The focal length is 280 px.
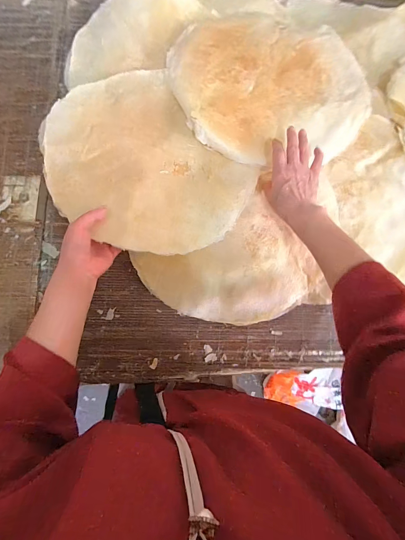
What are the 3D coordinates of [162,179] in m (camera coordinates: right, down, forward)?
(-0.068, -0.153, 0.472)

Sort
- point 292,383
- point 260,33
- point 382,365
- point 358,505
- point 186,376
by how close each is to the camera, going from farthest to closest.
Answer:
point 292,383 > point 260,33 > point 186,376 > point 382,365 > point 358,505

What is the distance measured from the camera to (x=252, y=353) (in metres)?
0.485

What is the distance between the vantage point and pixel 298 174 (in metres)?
0.429

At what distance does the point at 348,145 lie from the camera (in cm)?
50.4

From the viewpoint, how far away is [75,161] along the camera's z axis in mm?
448

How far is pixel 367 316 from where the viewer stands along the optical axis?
1.001 ft

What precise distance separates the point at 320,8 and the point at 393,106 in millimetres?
286

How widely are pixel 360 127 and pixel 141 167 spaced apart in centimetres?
39.9

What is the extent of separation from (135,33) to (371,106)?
45.9 centimetres

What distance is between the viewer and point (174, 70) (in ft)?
1.684

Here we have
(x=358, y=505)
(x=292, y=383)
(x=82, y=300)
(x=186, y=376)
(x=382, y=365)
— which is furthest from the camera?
(x=292, y=383)

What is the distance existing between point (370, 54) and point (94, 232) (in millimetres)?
634

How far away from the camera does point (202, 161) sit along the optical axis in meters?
0.502

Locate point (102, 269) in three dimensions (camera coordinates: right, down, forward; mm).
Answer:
(-148, -1, 410)

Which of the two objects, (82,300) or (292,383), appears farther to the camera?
(292,383)

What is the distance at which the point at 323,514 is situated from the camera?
19.3cm

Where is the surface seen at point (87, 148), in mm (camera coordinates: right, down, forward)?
(-188, -199, 457)

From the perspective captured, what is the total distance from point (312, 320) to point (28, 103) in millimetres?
658

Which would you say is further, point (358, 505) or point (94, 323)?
point (94, 323)

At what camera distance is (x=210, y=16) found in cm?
56.0

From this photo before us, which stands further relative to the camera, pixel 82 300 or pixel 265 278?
pixel 265 278

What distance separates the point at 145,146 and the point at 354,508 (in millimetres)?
514
